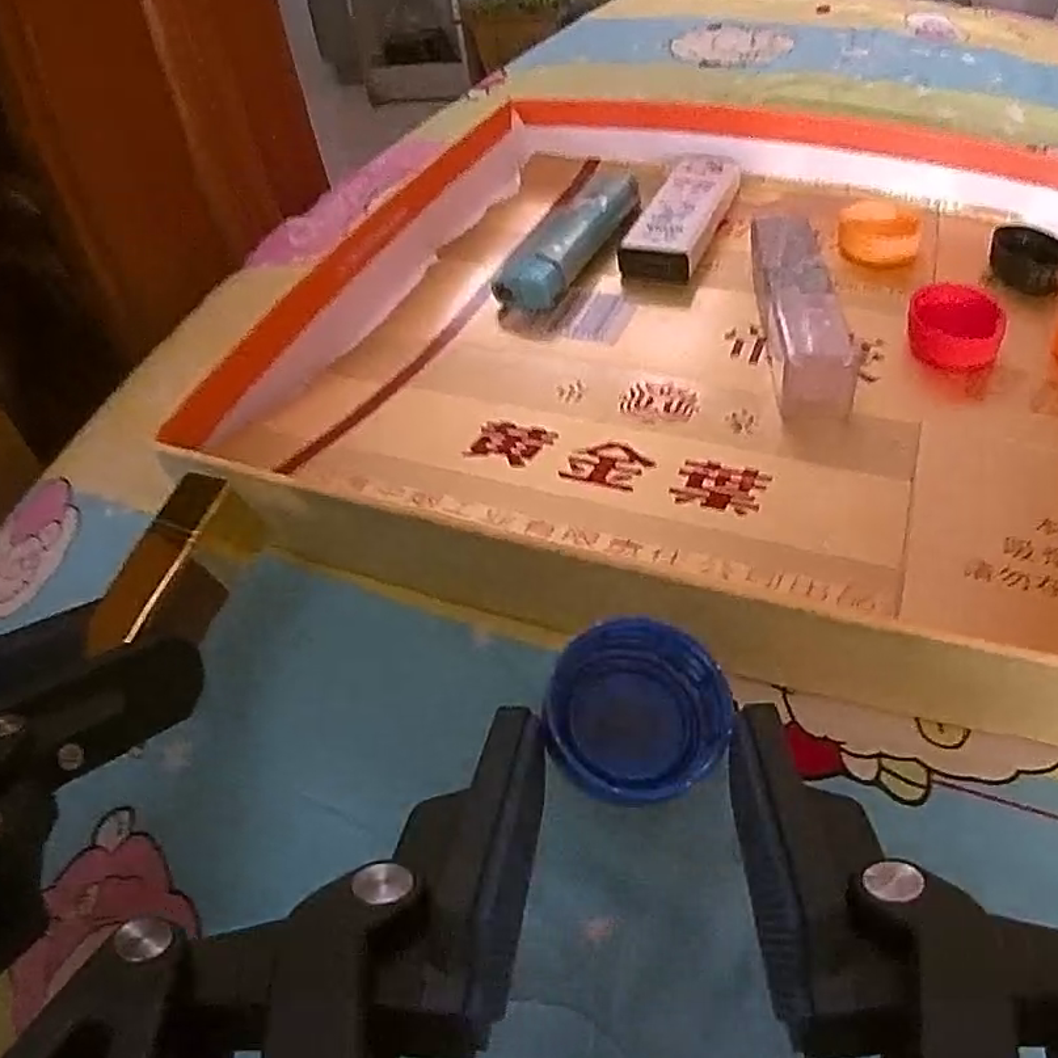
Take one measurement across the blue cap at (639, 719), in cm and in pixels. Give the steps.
True span ≈ 2.9 cm
Opposite edges: (639, 616), (639, 804)
Span in pixels = 804 - 616 = 188 px
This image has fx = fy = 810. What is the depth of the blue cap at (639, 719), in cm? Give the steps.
Distance from the camera = focal length × true span / span in pixels = 810 × 2.9 / 188 = 12.5 cm
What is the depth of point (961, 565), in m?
0.172
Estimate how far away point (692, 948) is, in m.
0.133
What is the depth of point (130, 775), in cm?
16.0
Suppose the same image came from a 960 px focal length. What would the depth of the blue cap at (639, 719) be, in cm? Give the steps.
Distance from the camera = focal length × true span / span in pixels = 960 × 2.9 / 188 = 14.8 cm
